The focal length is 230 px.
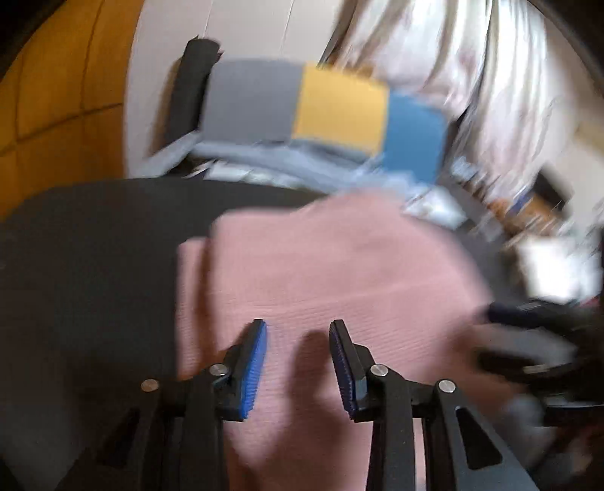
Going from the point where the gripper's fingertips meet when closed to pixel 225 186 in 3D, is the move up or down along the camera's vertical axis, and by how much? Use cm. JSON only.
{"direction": "up", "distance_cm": 16.9}

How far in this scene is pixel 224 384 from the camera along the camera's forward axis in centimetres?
7.3

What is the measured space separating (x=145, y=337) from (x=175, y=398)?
4.63 inches

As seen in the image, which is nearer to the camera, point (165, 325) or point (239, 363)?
point (239, 363)

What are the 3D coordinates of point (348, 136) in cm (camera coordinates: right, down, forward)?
(21.3, -52.3, 85.3)

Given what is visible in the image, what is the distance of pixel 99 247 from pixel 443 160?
1.699m

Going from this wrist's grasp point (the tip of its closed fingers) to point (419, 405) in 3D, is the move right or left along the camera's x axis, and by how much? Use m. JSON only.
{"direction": "right", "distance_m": 0.044}

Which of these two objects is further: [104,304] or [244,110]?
[244,110]

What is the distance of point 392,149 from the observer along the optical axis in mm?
904

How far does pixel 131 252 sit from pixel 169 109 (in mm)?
941

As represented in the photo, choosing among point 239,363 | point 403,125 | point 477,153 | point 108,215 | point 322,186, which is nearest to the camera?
point 239,363

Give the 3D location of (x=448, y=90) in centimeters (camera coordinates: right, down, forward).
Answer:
(83.3, -94.4, 80.4)

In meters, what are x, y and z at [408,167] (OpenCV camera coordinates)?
(0.533, -0.450, 0.956)

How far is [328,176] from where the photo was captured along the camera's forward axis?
70.9 cm

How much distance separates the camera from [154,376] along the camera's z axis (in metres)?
0.128

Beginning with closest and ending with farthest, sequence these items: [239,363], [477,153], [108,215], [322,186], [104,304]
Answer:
[239,363], [104,304], [108,215], [322,186], [477,153]

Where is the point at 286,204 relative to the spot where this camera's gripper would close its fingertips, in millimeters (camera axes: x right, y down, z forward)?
(-17, -129, 241)

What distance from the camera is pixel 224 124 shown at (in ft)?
2.534

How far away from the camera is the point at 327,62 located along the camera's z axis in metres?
0.826

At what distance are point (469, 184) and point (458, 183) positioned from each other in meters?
0.088

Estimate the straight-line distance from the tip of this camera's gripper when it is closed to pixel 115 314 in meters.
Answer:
0.162

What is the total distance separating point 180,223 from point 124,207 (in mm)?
118

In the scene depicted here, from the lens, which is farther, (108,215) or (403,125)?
(403,125)

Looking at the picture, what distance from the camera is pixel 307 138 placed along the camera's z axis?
0.796 m

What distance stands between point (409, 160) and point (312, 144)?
0.505 meters

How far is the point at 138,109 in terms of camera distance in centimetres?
83.4

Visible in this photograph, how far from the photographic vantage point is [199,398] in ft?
0.199
